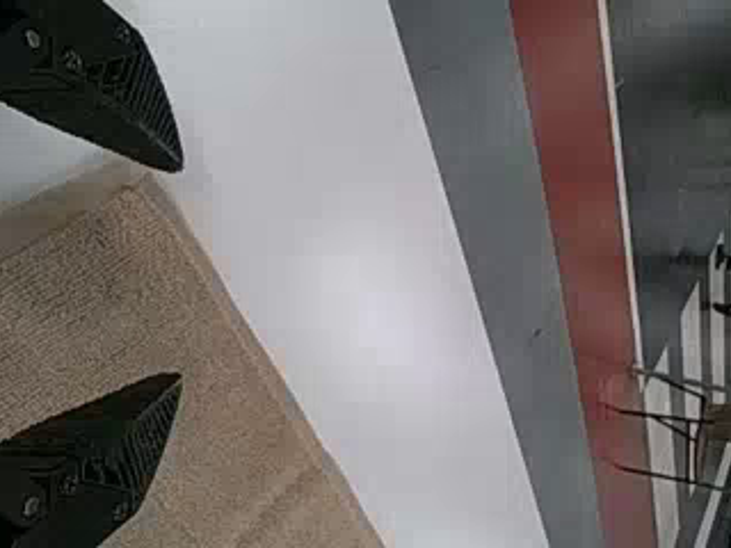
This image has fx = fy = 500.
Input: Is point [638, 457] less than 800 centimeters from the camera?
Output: Yes
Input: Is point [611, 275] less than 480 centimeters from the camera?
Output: Yes
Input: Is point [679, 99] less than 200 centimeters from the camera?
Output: No
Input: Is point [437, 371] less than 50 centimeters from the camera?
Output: Yes
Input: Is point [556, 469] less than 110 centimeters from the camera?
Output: No
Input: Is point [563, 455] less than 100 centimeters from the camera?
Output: No
